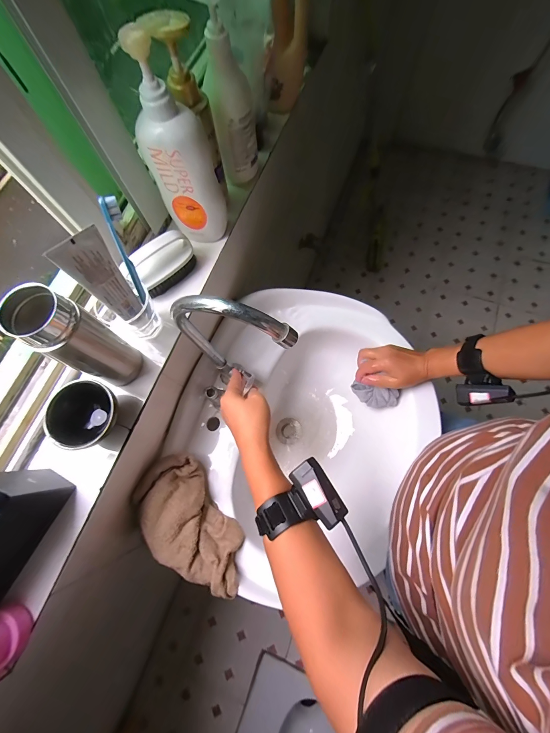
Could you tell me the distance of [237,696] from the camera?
90.3 centimetres

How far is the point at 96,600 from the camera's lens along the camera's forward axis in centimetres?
104.8

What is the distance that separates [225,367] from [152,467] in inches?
8.06

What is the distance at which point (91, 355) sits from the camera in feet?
1.17

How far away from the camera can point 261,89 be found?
1.589 ft

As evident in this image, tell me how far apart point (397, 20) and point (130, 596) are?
2300mm

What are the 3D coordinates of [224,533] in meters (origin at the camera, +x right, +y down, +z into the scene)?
(-0.083, 0.274, 0.490)

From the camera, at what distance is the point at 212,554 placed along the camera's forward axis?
0.47m

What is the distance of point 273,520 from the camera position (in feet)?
1.04

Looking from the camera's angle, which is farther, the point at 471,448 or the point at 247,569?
the point at 247,569

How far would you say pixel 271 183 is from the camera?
1.57 meters

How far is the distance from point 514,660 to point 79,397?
48.2cm

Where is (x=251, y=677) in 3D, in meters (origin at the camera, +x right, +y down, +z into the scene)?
(-0.070, 0.945, 0.905)

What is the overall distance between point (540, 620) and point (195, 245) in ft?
1.83

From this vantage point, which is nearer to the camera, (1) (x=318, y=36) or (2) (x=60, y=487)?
(2) (x=60, y=487)

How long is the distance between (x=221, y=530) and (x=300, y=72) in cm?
81.4

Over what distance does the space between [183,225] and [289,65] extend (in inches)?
13.77

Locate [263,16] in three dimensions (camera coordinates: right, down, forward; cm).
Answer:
(-1.7, -50.8, 43.2)

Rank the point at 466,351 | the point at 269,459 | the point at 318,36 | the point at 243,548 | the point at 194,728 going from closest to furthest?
the point at 269,459, the point at 466,351, the point at 243,548, the point at 318,36, the point at 194,728

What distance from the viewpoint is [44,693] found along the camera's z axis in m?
0.83

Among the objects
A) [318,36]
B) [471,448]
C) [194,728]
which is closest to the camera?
[471,448]

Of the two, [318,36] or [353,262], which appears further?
[353,262]

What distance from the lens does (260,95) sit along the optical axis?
491 millimetres
